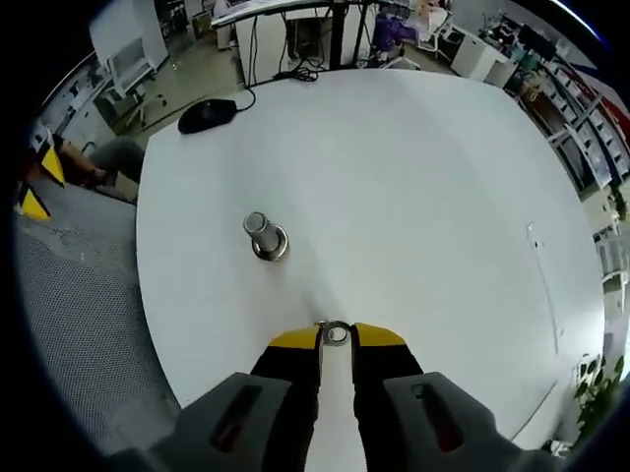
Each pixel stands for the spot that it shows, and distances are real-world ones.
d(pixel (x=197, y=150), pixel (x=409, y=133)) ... 33.6 cm
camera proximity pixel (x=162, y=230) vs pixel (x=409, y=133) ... pixel (x=162, y=230)
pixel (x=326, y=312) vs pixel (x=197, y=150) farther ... pixel (x=197, y=150)
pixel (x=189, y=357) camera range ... 16.4 cm
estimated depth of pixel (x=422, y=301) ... 20.1 cm
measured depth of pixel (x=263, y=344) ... 17.9 cm
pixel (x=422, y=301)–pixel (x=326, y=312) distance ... 10.7 cm
